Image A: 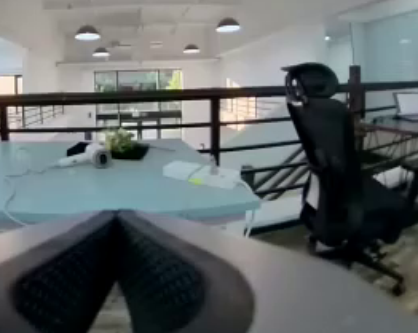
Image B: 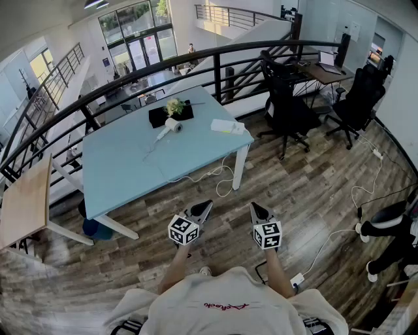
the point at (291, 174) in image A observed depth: 3.756 m
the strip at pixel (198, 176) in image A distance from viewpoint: 0.756 m
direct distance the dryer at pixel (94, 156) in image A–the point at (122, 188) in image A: 0.195 m
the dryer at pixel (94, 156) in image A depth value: 0.774 m
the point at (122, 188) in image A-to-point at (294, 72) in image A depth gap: 0.367 m
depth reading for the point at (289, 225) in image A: 1.959 m
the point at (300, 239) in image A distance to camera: 1.859 m
